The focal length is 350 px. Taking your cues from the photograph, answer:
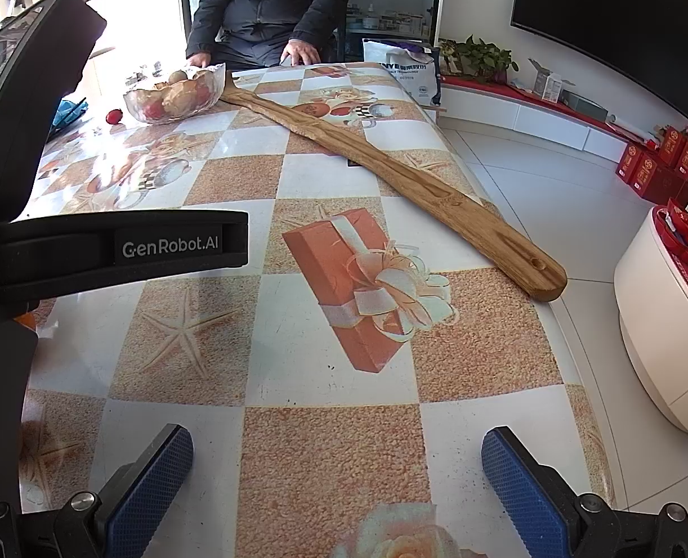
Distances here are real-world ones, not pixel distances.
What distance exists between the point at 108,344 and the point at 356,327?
0.112 m

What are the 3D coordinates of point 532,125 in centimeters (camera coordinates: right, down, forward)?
(109.9, -94.5, 169.1)

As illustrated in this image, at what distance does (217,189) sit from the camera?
0.215 meters

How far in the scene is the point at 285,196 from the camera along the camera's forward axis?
208mm

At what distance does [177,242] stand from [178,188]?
15.1 cm

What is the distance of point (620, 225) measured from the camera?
126.9 centimetres

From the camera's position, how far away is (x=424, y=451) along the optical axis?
0.103 meters

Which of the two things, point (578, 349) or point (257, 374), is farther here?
point (578, 349)

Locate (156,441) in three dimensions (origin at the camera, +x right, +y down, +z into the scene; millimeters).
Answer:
(-56, 47, 84)

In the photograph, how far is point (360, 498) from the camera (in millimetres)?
93

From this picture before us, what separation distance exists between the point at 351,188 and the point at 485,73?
1.996m

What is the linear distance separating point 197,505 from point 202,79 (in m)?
0.376

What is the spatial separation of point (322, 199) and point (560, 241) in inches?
47.41

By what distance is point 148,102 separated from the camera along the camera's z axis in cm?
29.5

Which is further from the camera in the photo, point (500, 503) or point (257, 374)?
point (257, 374)

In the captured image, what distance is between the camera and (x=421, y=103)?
1.482 m

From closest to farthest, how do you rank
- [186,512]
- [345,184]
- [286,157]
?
[186,512], [345,184], [286,157]

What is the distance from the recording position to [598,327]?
0.826 metres

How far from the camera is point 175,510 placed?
8.5cm

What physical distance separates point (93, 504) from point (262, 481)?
0.056 m

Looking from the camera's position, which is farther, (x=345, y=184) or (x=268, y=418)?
(x=345, y=184)

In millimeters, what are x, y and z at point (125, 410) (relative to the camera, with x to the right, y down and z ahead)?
(-86, 49, 109)

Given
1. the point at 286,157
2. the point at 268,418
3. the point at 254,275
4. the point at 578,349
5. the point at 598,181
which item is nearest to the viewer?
the point at 268,418
